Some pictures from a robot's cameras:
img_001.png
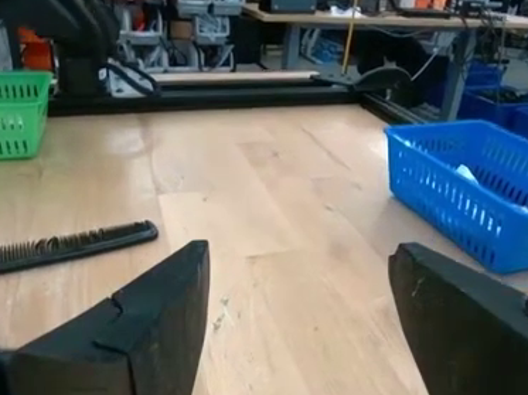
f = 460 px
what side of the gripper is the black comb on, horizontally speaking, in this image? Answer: Left.
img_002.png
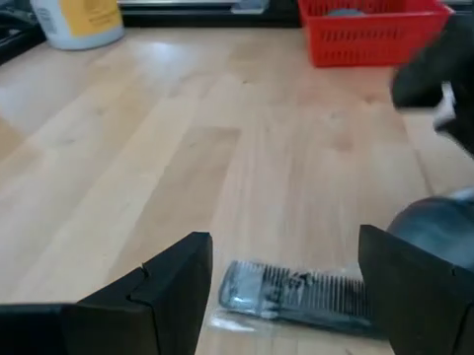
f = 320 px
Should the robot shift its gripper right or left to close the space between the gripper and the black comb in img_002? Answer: Right.
